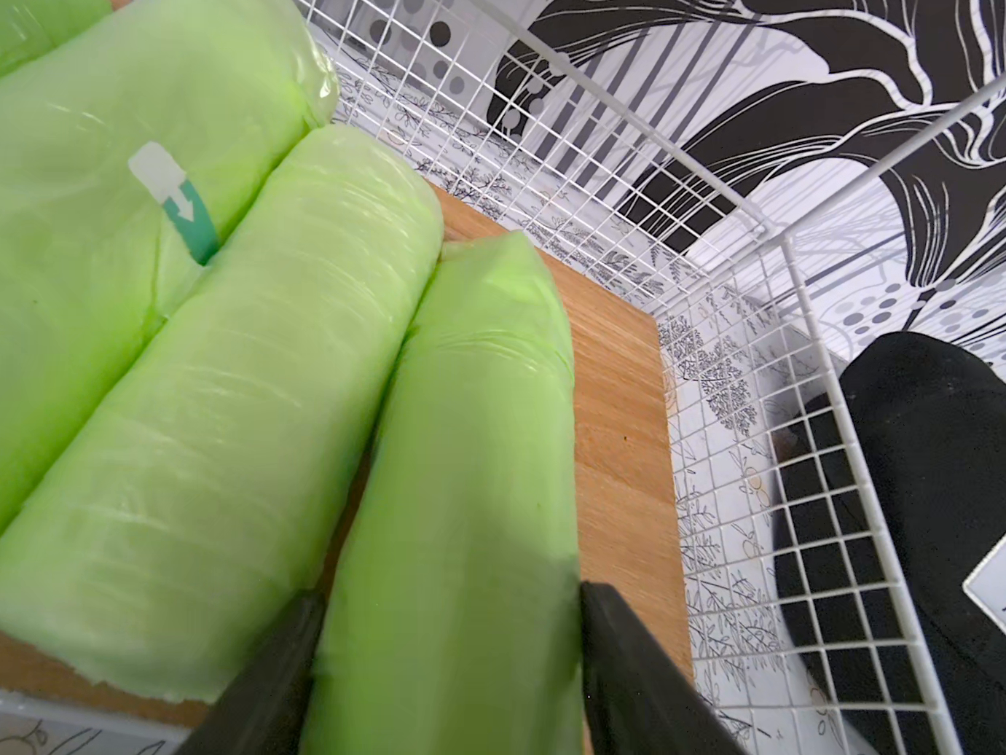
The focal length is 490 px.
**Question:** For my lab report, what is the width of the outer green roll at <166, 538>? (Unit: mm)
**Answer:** approx. 47 millimeters

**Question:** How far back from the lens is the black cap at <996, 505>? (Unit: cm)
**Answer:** approx. 22.9 centimeters

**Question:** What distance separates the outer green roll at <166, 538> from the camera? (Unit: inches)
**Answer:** approx. 3.1 inches

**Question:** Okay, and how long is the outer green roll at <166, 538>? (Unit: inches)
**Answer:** approx. 4.9 inches

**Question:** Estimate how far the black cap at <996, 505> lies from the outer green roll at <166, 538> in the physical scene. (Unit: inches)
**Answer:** approx. 13.4 inches

